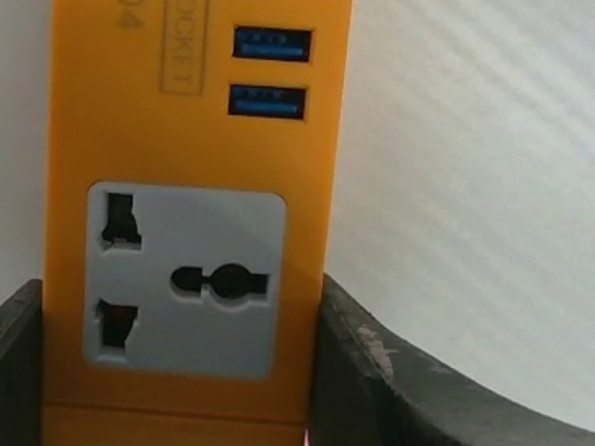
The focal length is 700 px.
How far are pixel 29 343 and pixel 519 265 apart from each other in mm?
101

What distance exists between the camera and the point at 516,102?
0.485ft

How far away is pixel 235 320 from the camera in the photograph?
0.121 m

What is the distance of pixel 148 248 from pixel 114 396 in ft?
0.091

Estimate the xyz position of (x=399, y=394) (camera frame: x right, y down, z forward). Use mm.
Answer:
(12, 21, 88)

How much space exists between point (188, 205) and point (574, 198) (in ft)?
0.273

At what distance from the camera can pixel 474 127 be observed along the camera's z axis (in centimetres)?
14.8

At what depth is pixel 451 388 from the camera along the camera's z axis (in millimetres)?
92

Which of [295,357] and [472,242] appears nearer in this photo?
[295,357]

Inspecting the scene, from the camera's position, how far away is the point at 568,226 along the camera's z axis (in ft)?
0.507

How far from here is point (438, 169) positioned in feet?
0.492

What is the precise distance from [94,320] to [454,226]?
7.7 cm

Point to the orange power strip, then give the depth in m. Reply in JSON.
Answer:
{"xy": [205, 5], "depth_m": 0.108}

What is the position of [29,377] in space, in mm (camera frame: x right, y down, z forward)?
(-44, 25, 111)

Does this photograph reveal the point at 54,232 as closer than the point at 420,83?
Yes

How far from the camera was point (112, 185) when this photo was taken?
113 mm

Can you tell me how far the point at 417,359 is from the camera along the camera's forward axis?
0.335ft
